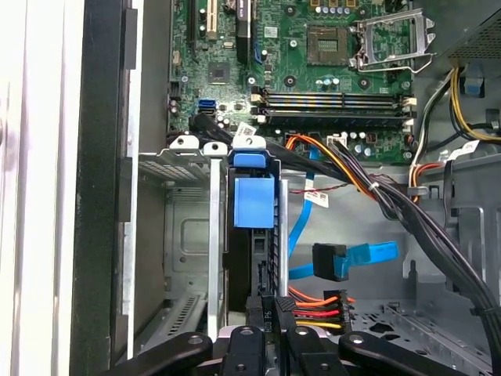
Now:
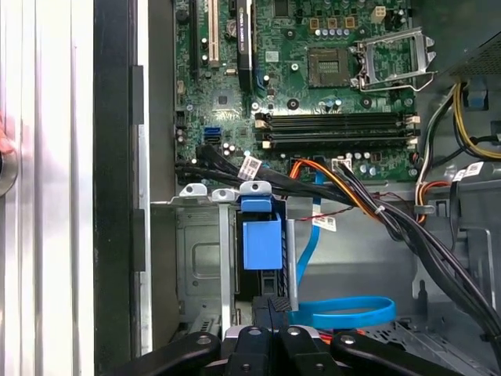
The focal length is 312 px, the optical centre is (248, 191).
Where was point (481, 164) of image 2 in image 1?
[477, 142]
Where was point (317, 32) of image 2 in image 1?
[317, 9]
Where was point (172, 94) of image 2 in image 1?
[167, 63]
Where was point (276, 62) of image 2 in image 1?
[275, 38]
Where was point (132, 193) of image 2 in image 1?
[120, 140]
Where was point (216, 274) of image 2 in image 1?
[204, 251]
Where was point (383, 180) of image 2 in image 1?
[378, 162]
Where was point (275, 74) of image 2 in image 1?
[273, 49]
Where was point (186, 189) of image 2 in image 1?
[177, 141]
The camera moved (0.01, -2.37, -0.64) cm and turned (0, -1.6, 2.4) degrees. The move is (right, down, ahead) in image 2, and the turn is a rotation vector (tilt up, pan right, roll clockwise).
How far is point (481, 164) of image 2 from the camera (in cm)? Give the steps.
Same point in image 1: (477, 142)
Lens distortion: small
Without the rotation = (477, 142) rotated by (0, 1.6, -2.4) degrees = (488, 131)
Shift in y = 131 − 164 = -33 px
Pixels from centre = 131 − 191 = -60 px
Depth = (focal length × move down − pixels from centre × move ahead) ÷ shift = (312 × (-2.37) − (-60) × (-0.64)) ÷ (-33) = (-739.44 − 38.4) ÷ (-33) = -777.84 ÷ (-33) = 23.6 cm
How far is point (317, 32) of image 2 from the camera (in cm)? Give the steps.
Same point in image 1: (317, 9)
Lens distortion: small
Without the rotation = (317, 9) rotated by (0, 1.6, -2.4) degrees = (318, 5)
Shift in y = 5 − 32 = -27 px
Pixels from centre = 5 − 191 = -186 px
Depth = (focal length × move down − pixels from centre × move ahead) ÷ shift = (312 × (-2.37) − (-186) × (-0.64)) ÷ (-27) = (-739.44 − 119.04) ÷ (-27) = -858.48 ÷ (-27) = 31.8 cm
